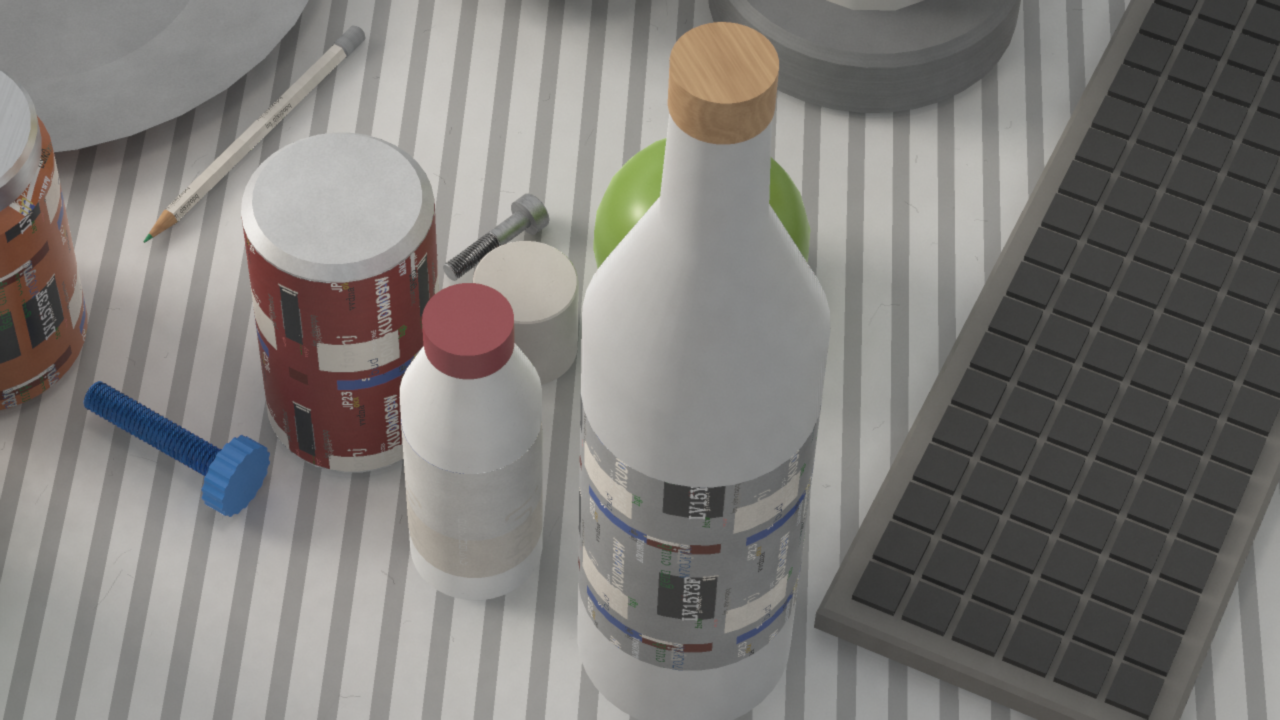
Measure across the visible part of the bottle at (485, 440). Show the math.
Real size ~ 4.7 cm
Edges: (403, 442), (541, 440)
Size in the image = sqrt((541 - 403)**2 + (442 - 440)**2) = 138 px
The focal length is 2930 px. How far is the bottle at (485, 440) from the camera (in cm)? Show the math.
Depth = focal length * real size / size in the image = 2930 * 4.7 / 138 = 99.8 cm
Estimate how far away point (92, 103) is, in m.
1.17
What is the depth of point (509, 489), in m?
1.00
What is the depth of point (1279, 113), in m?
1.18
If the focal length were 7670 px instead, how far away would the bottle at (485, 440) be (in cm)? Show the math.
Depth = focal length * real size / size in the image = 7670 * 4.7 / 138 = 261.2 cm
